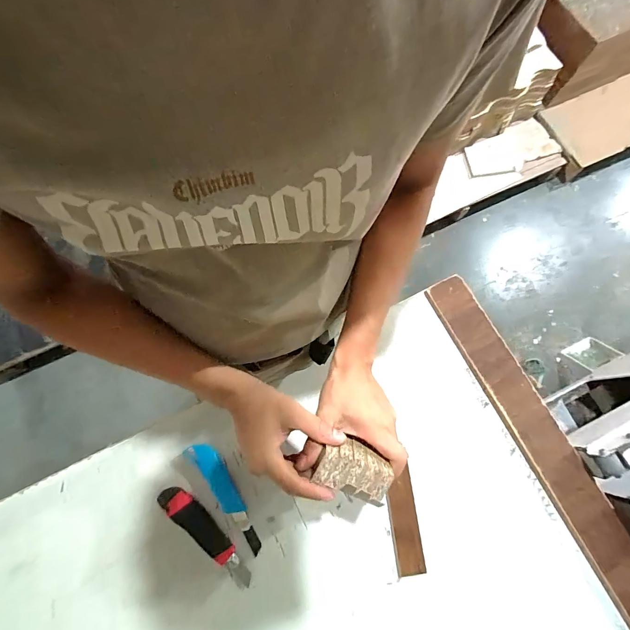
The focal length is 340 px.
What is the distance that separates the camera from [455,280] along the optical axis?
612mm

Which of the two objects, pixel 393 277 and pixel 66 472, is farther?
pixel 66 472

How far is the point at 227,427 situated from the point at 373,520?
0.890ft

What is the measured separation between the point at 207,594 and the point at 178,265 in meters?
0.487

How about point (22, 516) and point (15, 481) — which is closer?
point (22, 516)

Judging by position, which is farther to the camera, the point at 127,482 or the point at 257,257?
the point at 127,482

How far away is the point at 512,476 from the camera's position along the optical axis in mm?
541

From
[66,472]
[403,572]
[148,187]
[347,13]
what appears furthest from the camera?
[66,472]

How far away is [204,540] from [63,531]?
0.699 feet

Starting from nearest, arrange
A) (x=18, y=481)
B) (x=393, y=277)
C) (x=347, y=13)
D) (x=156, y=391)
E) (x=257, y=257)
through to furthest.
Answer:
1. (x=347, y=13)
2. (x=257, y=257)
3. (x=393, y=277)
4. (x=18, y=481)
5. (x=156, y=391)

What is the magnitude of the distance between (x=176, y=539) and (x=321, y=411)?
339 millimetres

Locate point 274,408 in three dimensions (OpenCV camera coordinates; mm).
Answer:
(-44, 103, 376)

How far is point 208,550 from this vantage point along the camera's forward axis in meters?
0.508

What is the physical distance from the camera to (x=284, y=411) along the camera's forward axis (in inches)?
14.90

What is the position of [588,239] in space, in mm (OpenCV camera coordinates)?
(1341, -370, 1696)

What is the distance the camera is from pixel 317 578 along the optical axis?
19.77 inches

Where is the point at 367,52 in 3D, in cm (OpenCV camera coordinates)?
(2.5, -12.4, 16.4)

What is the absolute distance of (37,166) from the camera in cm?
16.3

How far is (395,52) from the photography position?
0.560ft

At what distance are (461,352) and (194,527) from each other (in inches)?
19.98

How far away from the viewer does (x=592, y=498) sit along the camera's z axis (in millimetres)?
513

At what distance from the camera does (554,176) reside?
1.642 metres

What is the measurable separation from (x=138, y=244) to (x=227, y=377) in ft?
0.668
